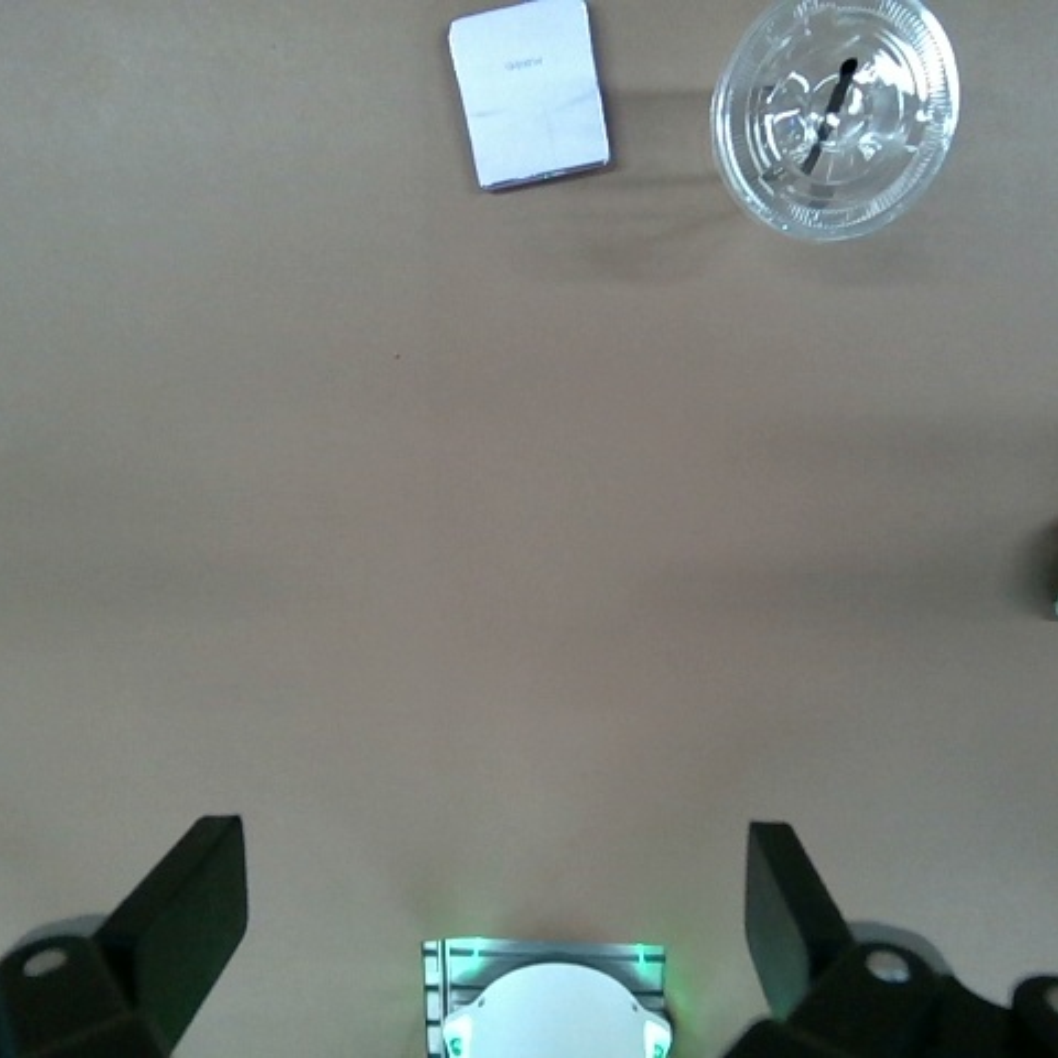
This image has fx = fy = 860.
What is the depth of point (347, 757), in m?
0.62
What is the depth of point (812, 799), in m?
0.62
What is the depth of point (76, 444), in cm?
54.4
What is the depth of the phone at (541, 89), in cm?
47.0
